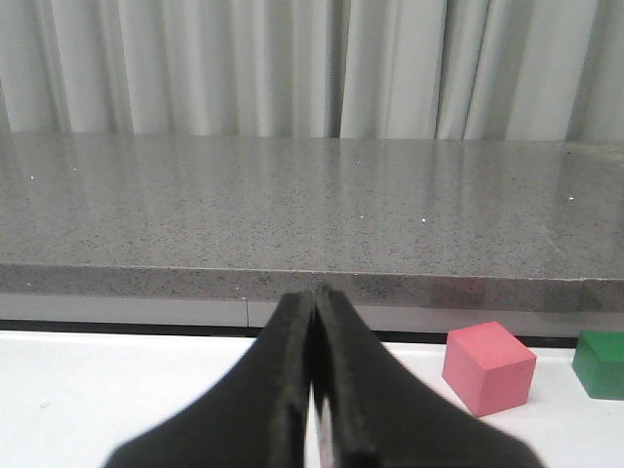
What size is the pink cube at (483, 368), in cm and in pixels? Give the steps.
True span ≈ 9.5 cm
Opposite edges: (445, 378), (535, 357)
Span in pixels = √((535 - 445)² + (378 - 357)²) = 92 px
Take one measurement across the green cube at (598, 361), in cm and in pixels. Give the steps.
True span ≈ 6.7 cm
Opposite edges: (598, 331), (598, 398)
Span in pixels = 398 - 331 = 67 px
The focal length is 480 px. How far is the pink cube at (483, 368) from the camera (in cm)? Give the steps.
Distance = focal length · true span / span in pixels = 480 · 9.5 / 92 = 49.6 cm
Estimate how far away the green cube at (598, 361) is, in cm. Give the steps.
Distance = focal length · true span / span in pixels = 480 · 6.7 / 67 = 48.0 cm
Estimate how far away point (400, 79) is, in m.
1.08
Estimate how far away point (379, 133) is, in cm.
115.9
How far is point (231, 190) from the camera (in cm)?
78.7
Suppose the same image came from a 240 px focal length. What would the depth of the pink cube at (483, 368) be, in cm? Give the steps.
Distance = focal length · true span / span in pixels = 240 · 9.5 / 92 = 24.8 cm
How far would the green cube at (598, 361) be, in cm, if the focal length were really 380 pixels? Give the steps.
Distance = focal length · true span / span in pixels = 380 · 6.7 / 67 = 38.0 cm
